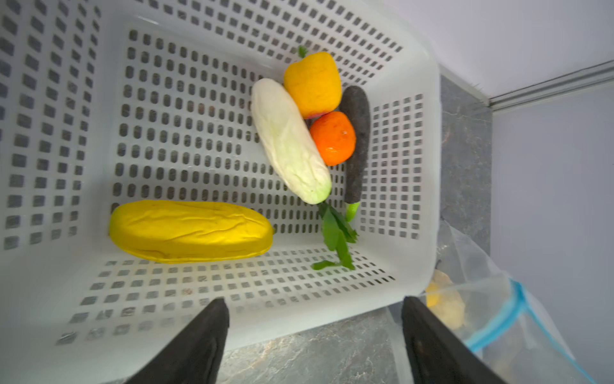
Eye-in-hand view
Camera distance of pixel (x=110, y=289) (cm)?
The camera is 14.0cm from pixel (x=110, y=289).
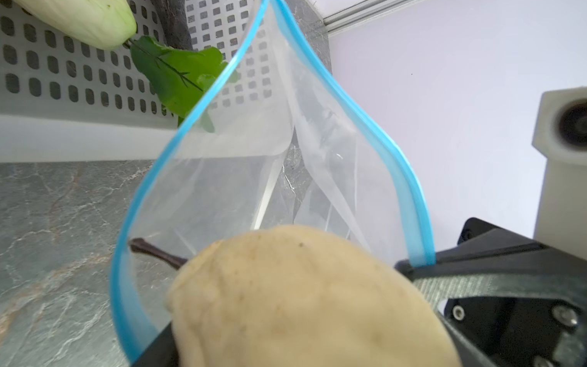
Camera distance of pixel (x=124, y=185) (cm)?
The camera is 20.8cm from pixel (x=124, y=185).
